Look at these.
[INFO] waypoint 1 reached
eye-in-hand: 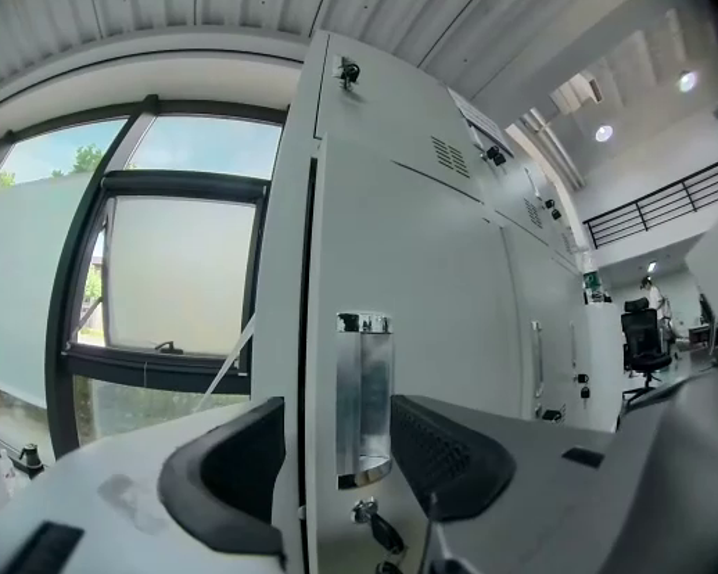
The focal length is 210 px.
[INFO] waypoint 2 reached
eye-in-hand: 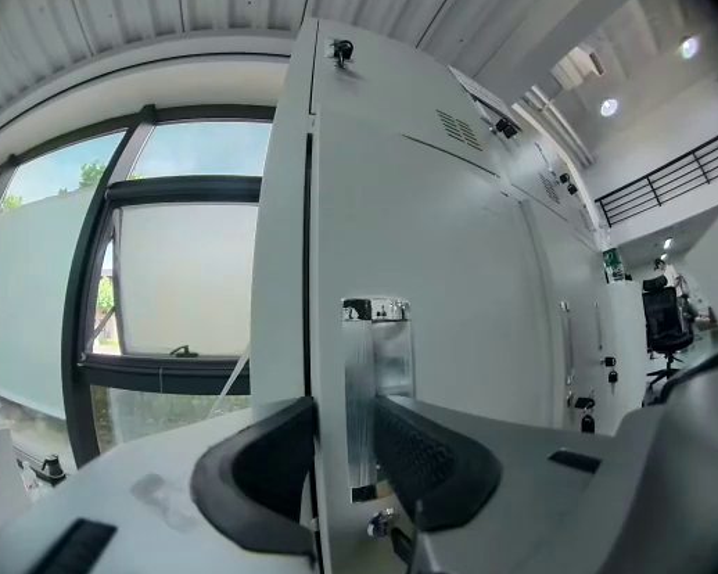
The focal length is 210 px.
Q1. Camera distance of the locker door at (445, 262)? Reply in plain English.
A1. 15.0 cm, roughly.

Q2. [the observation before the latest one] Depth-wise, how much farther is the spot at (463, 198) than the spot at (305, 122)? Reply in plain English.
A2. 8.1 cm, approximately.

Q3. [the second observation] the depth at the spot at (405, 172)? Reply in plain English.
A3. 15.9 cm or so.

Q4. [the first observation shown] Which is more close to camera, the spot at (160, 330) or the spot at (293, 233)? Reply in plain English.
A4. Pretty sure it's the spot at (293, 233).

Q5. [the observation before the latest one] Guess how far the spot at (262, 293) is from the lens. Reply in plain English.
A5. It's roughly 12.6 cm from the lens.

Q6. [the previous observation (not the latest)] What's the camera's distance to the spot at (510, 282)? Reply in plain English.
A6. The spot at (510, 282) sits about 26.4 cm away.

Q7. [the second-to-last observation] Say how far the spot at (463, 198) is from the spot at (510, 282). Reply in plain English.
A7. It comes to 13.1 cm.

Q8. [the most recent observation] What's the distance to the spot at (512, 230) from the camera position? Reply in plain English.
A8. The camera is 19.8 cm from the spot at (512, 230).

